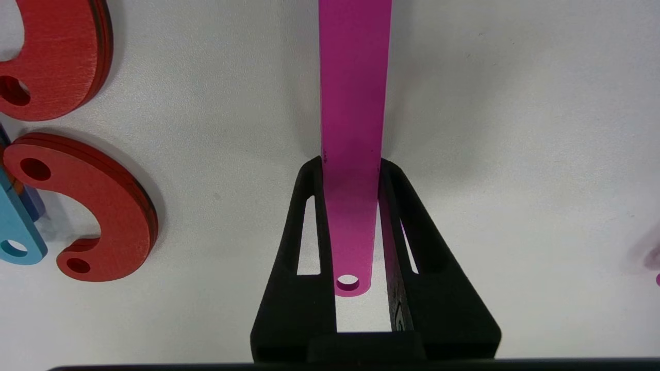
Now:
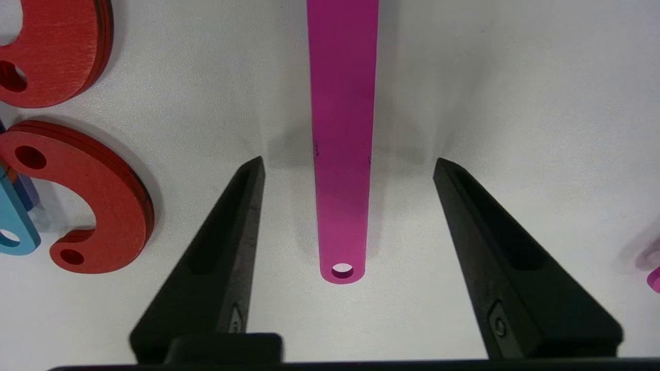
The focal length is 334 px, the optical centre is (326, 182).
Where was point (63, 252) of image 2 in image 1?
[69, 261]
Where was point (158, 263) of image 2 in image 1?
[163, 270]
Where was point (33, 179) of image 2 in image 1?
[38, 190]
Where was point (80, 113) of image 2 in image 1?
[82, 124]
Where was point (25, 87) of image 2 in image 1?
[28, 101]
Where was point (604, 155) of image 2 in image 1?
[609, 154]
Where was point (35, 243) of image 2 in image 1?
[42, 252]
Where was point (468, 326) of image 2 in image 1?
hidden
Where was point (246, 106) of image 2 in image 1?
[246, 114]
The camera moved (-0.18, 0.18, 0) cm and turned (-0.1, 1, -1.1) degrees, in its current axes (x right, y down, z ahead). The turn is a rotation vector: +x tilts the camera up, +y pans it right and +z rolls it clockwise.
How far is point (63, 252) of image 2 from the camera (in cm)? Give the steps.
Same point in image 1: (69, 261)
Lens distortion: small
Corrected for the turn = (69, 261) rotated by (0.1, -1, 1.1) degrees = (58, 256)
Shift in x = 58 - 63 = -5 px, too small to triangulate
Depth: about 14.5 cm
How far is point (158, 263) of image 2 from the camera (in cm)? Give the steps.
Same point in image 1: (163, 270)
Lens distortion: small
Corrected for the turn = (163, 270) rotated by (0.1, -1, 1.1) degrees = (154, 267)
Shift in x = 154 - 158 = -4 px, too small to triangulate
Depth: about 15.9 cm
